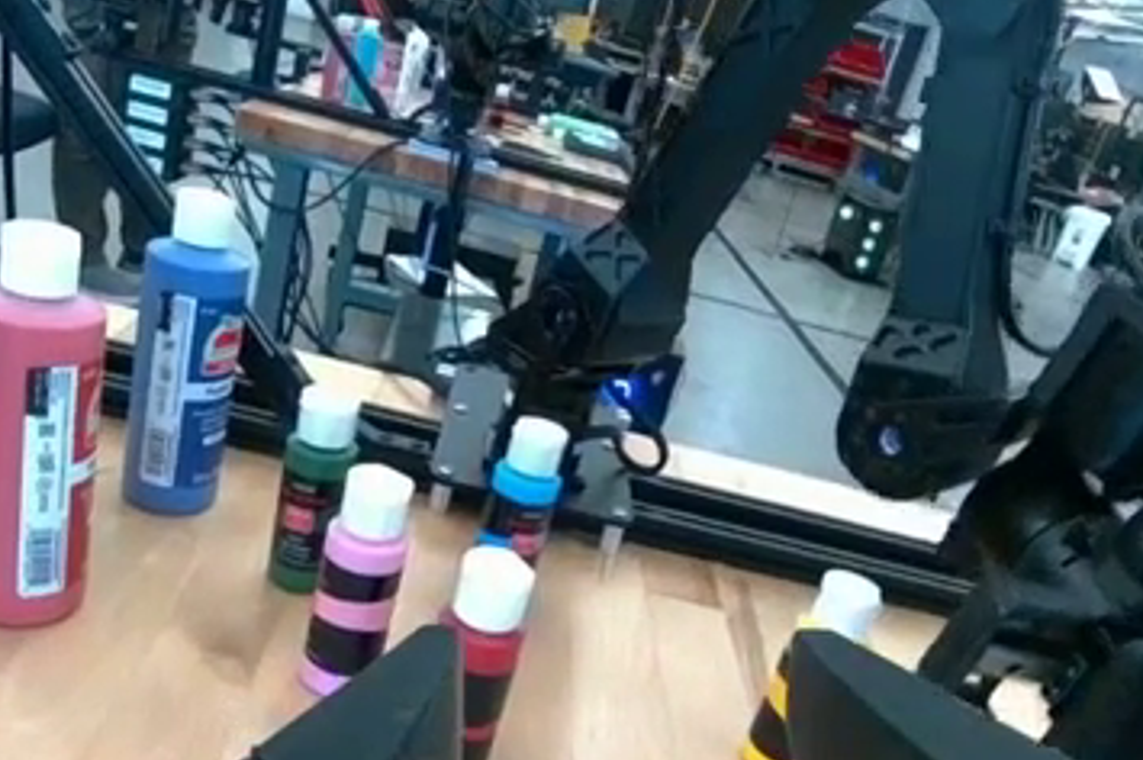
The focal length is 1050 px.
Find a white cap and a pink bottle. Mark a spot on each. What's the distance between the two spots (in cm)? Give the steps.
White cap: at (497, 581), depth ≈ 37.8 cm
Pink bottle: at (33, 323), depth ≈ 37.9 cm
Offset in the image plane ≈ 19.3 cm
Depth offset = 37.9 − 37.8 = 0.1 cm
Straight-line distance = √(offset in the image plane² + depth offset²) = √(19.3² + 0.1²) = 19.3 cm
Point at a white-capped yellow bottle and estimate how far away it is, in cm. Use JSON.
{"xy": [848, 597], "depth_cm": 44.1}
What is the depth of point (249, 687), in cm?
43.9
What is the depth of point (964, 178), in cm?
45.5
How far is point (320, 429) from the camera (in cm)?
47.9
